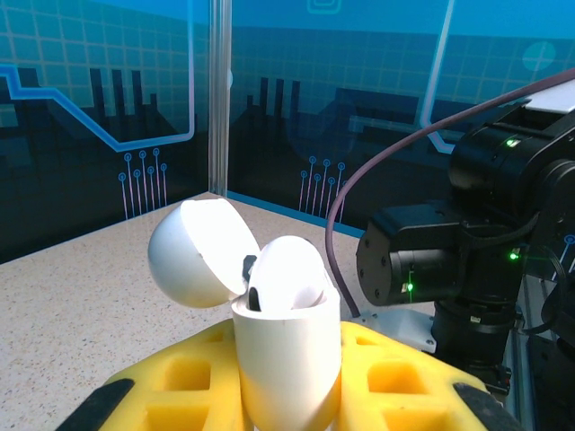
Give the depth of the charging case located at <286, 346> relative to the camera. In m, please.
0.062 metres
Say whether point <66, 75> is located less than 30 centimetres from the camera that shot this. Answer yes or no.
No
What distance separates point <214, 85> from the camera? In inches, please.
34.3 inches
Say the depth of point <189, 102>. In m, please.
0.831 metres
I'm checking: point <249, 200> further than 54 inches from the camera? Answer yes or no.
No
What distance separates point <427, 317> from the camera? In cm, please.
32.9 centimetres
